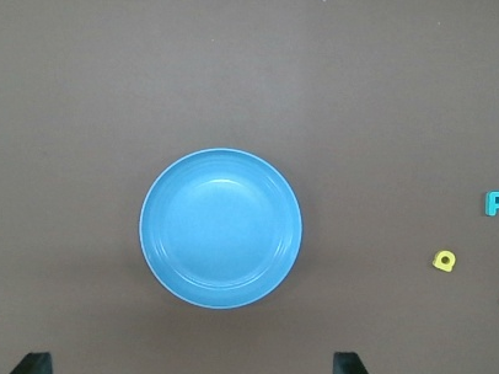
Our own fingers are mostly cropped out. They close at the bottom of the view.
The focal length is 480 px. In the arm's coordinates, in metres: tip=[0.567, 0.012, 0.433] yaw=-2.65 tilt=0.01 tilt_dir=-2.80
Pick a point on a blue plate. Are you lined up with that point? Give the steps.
Blue plate: pixel (221, 219)
Going straight down, the gripper lands at: (212, 201)
Gap right in the image ≈ 0.011 m
Gap up in the image ≈ -0.023 m
Image right, in the arm's axes = (cos(yaw), sin(yaw)) = (cos(-2.65), sin(-2.65)) = (-0.882, -0.472)
Image up, in the arm's axes = (-sin(yaw), cos(yaw)) = (0.472, -0.882)
Move = gap right * image right + gap up * image up = 0.011 * (-0.882, -0.472) + (-0.023) * (0.472, -0.882) = (-0.021, 0.015) m
Target = tip + move = (0.567, 0.012) + (-0.021, 0.015) = (0.546, 0.027) m
Distance to move = sqrt((-0.021)^2 + 0.015^2) = 0.026 m
Lined up (within 0.02 m)? 0.026 >= 0.02, so no
